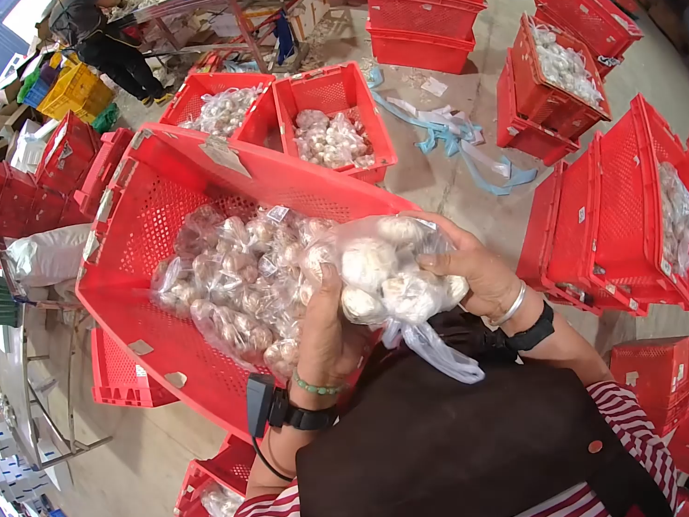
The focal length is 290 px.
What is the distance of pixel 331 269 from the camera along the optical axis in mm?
266

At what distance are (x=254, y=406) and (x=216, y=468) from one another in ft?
2.378

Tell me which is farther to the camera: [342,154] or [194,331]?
[342,154]

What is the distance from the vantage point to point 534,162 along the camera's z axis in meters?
1.244

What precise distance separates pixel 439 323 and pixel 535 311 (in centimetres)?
33.5

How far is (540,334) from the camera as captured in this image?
246 mm

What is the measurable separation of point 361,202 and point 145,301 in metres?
0.577

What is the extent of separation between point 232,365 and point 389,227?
0.478 meters

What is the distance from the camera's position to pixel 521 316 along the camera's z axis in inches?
10.01

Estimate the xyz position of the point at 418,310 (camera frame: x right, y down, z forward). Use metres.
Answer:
(0.064, 0.045, 0.236)

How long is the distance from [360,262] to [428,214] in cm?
11.5

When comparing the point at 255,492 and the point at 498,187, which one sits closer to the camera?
the point at 255,492

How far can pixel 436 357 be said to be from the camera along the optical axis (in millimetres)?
251

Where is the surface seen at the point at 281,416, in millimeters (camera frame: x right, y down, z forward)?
(-66, 165, 260)

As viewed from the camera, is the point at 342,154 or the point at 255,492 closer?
the point at 255,492

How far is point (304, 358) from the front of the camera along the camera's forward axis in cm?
27.1

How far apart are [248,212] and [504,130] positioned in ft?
4.270

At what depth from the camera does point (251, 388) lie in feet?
0.857

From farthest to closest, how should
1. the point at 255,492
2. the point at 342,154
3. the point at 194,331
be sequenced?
1. the point at 342,154
2. the point at 194,331
3. the point at 255,492

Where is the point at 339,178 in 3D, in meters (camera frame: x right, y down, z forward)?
(-0.007, -0.115, 0.397)

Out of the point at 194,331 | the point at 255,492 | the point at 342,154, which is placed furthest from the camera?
the point at 342,154

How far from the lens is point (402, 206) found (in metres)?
0.387

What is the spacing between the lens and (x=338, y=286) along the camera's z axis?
26.7cm
